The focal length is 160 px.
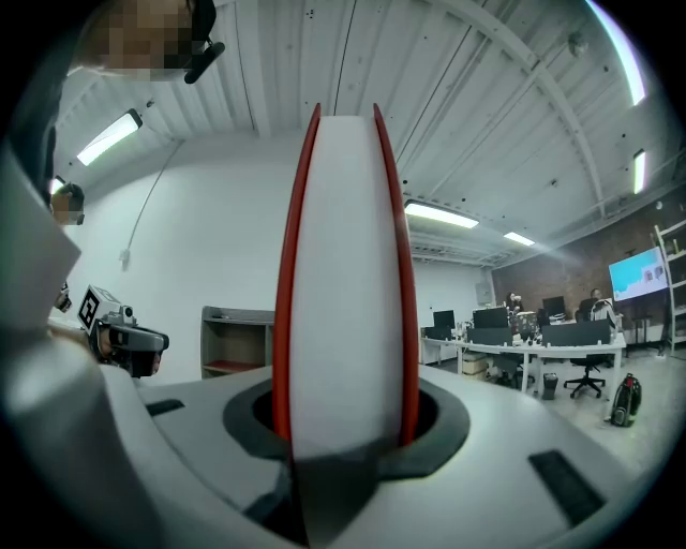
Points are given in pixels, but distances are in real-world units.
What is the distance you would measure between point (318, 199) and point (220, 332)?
0.885 meters

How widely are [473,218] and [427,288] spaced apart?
2.326 metres

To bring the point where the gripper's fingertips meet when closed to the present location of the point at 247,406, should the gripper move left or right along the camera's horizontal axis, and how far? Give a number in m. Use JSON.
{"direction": "left", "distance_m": 0.028}

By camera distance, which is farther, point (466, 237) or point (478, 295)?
point (478, 295)

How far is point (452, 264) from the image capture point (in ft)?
13.290

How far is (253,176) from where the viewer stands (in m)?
0.915

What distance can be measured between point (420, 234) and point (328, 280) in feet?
10.206

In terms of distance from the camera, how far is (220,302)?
0.709m

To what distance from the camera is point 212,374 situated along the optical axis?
530 mm

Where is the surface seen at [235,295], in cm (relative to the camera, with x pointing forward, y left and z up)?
(73.2, 55.4, -10.8)

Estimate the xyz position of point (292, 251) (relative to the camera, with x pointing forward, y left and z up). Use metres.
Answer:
(0.063, 0.021, 0.009)

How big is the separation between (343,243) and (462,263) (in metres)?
5.041

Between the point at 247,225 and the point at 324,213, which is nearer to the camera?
the point at 324,213

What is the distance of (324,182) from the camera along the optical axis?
0.073 metres

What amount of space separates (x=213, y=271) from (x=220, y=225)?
281mm

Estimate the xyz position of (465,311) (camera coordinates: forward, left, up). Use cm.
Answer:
(378.4, -333.3, -102.4)

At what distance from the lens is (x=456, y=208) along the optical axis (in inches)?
85.41

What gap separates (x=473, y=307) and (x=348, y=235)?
5344 millimetres

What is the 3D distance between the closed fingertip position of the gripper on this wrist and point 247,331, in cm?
76.3

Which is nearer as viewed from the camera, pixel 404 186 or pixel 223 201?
pixel 223 201

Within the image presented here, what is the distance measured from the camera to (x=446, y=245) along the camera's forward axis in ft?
10.130

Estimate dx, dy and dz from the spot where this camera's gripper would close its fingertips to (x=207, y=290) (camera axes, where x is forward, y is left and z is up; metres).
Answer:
(0.602, 0.718, -0.031)

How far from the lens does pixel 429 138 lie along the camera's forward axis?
118.8 cm

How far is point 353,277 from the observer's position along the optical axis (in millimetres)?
62

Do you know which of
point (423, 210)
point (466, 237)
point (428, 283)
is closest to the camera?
point (423, 210)

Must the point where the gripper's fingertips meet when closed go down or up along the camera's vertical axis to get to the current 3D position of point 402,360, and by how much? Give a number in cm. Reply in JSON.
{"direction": "up", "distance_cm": 2.1}

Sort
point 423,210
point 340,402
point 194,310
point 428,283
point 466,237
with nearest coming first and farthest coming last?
point 340,402 < point 194,310 < point 423,210 < point 466,237 < point 428,283
